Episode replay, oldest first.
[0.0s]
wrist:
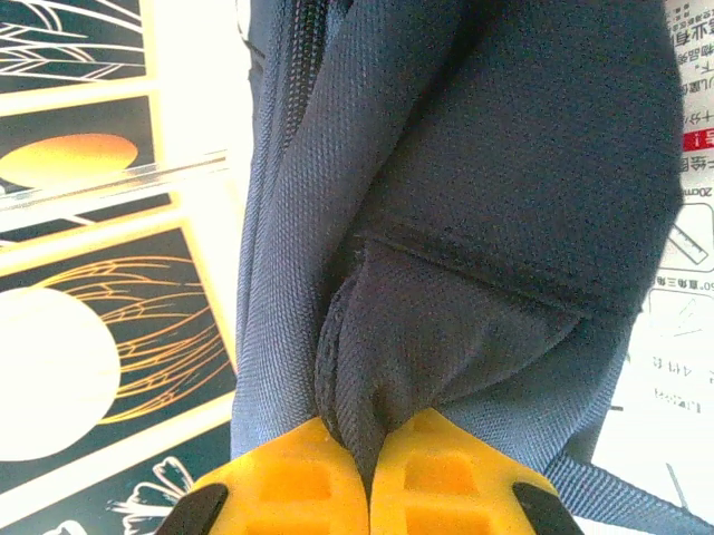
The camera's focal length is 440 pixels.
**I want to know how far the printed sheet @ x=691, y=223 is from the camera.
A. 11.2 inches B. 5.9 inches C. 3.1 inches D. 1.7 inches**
B

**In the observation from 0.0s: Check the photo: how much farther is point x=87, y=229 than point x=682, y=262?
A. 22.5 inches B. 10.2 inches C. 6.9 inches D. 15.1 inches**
A

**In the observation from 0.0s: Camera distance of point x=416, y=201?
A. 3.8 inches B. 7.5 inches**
A

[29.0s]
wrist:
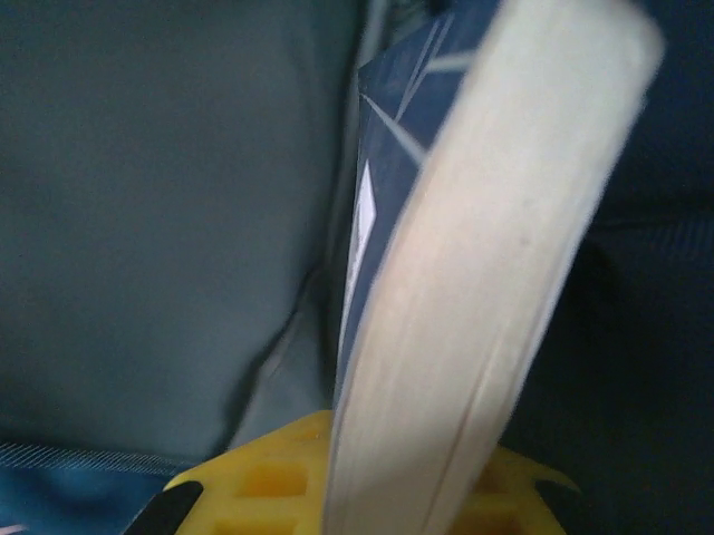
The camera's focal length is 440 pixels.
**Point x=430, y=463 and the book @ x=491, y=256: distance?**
1.0 inches

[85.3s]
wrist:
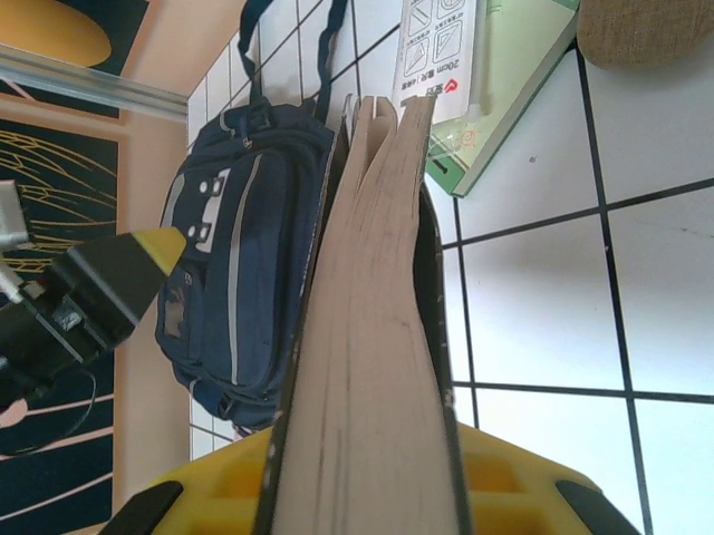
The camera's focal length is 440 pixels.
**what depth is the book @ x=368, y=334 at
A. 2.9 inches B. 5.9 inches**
A

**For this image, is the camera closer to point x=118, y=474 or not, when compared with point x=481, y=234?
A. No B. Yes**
A

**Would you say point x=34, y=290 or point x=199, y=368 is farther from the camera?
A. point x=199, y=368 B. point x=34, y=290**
A

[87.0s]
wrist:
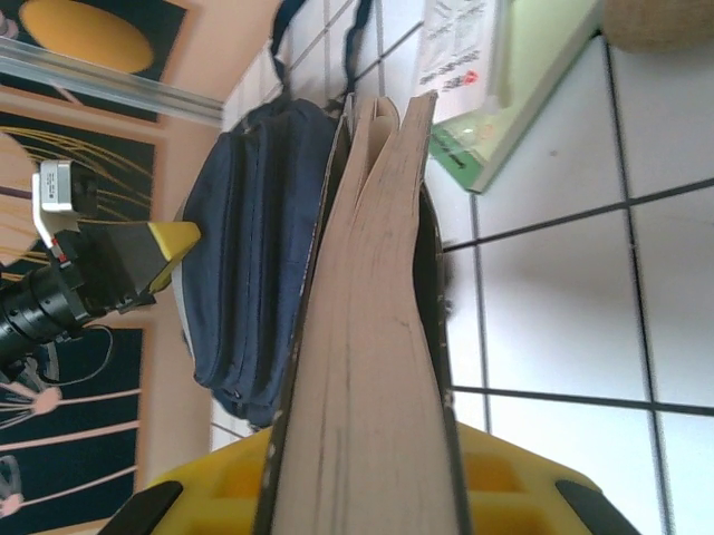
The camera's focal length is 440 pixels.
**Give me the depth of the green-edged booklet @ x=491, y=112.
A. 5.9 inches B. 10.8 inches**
B

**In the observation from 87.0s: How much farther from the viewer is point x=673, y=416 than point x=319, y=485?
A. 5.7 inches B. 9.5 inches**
A

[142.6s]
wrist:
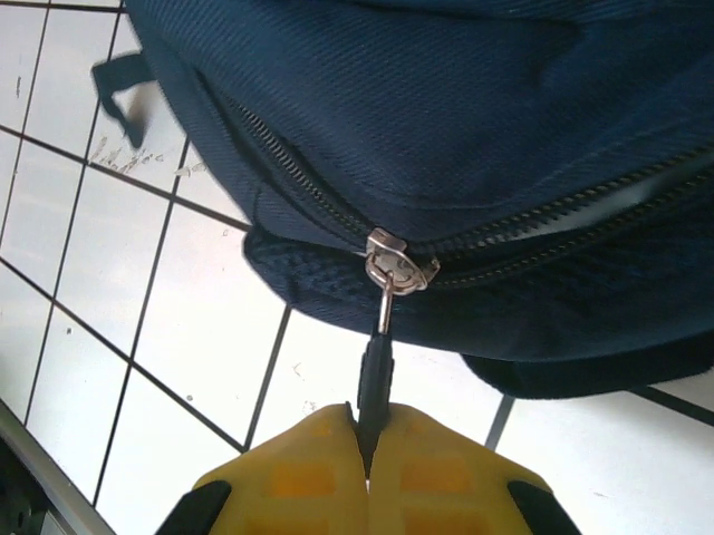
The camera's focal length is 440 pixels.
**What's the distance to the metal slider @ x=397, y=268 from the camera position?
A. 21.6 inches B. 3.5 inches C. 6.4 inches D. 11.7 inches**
B

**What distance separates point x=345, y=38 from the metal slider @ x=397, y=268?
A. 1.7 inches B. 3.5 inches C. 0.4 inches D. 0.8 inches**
A

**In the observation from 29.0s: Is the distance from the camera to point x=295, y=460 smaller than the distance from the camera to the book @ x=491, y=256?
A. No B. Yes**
A

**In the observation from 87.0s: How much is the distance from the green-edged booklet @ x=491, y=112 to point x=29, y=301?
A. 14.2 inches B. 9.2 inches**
A

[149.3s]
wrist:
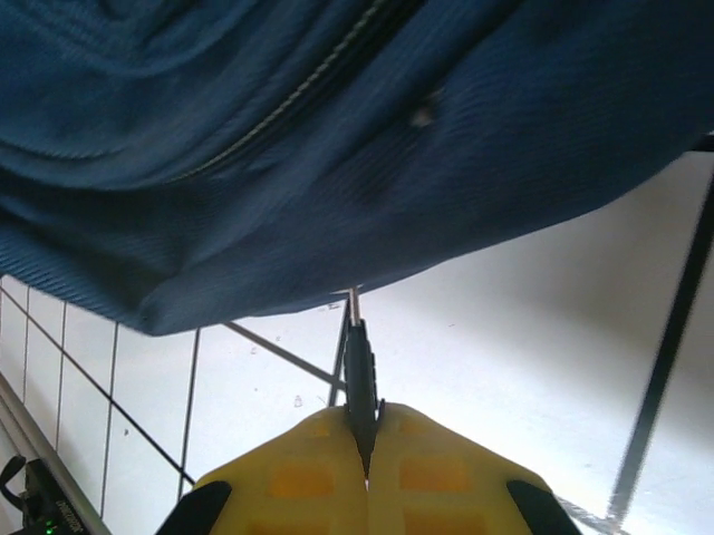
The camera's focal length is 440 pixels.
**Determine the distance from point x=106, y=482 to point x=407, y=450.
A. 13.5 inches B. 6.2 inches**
A

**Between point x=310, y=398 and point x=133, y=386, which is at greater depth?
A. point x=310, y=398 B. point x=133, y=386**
B

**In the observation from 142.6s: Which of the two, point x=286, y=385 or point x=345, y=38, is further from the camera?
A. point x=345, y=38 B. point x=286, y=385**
B

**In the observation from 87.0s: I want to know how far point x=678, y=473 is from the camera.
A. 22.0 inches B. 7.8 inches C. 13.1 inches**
B

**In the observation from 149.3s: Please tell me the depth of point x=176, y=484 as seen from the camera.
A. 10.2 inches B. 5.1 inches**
A

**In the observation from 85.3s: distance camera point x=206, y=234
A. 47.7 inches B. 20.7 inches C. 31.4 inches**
B

